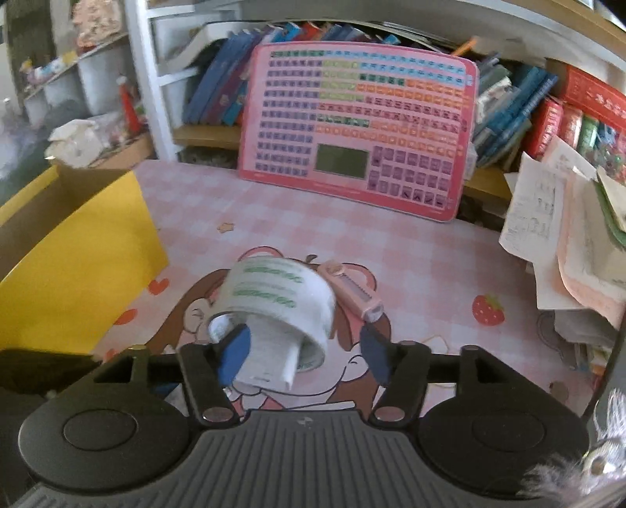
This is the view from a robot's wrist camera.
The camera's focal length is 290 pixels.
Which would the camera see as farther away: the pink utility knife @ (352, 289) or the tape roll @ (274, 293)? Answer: The pink utility knife
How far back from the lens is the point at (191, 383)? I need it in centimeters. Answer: 6.8 cm
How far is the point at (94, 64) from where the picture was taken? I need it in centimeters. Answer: 54.2 cm
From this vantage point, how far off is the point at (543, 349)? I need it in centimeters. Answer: 19.8 cm
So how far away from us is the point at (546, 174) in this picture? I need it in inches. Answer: 10.0 in
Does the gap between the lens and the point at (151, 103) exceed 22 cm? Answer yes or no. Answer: Yes
